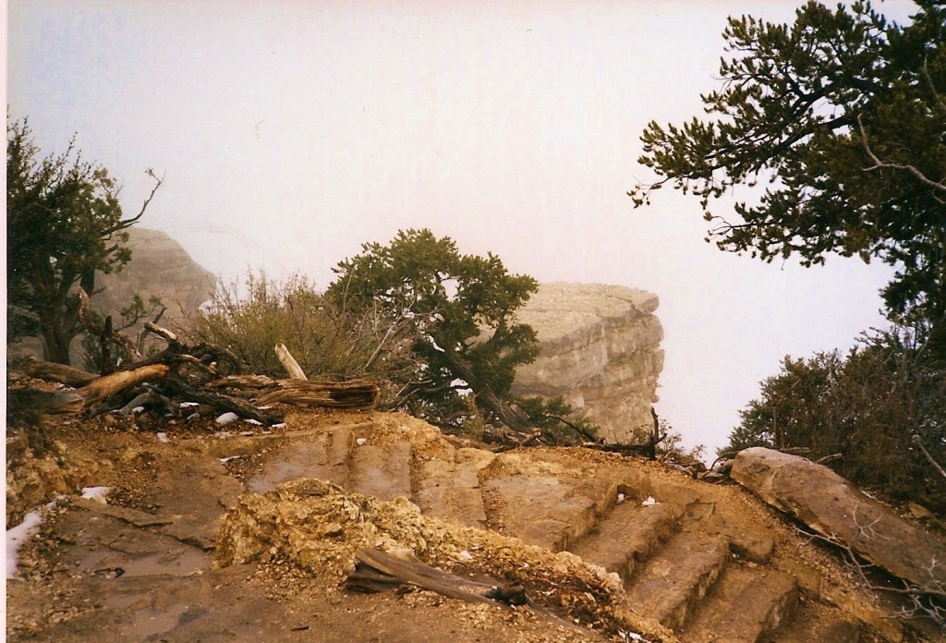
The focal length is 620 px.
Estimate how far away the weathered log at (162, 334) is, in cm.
486.7
